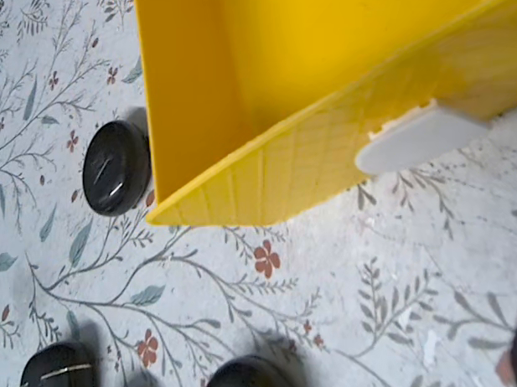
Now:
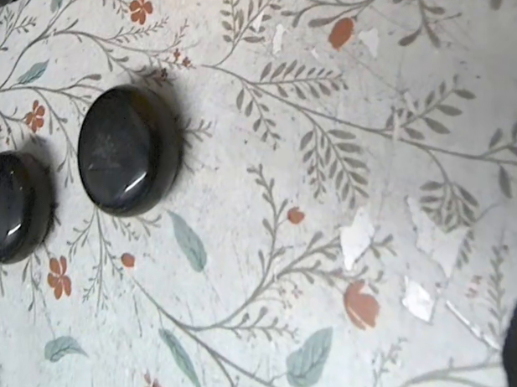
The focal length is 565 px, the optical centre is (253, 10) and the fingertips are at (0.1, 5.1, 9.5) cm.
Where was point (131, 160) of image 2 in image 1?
out of view
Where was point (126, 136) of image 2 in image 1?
out of view
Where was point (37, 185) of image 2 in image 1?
out of view
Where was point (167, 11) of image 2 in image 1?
[296, 271]
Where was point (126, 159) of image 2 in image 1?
out of view
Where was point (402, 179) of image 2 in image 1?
out of view
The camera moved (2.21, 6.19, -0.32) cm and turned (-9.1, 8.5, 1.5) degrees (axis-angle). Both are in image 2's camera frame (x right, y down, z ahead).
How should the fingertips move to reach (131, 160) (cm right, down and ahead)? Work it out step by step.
In image 1: out of view, so can't triangulate
Depth by eye: about 22.0 cm
Right of the camera: about -4.7 cm
Down from the camera: about 5.4 cm
From the fingertips = (right, down, depth) - fingertips = (-4.7, 5.4, 22.0) - (0.1, 5.1, 9.5) = (-4.8, 0.3, 12.5) cm
Between the fingers? no
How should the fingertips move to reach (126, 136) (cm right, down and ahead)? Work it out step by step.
In image 1: out of view, so can't triangulate
Depth by eye: about 22.4 cm
Right of the camera: about -5.0 cm
Down from the camera: about 4.7 cm
From the fingertips = (right, down, depth) - fingertips = (-5.0, 4.7, 22.4) - (0.1, 5.1, 9.5) = (-5.1, -0.4, 12.9) cm
Between the fingers? no
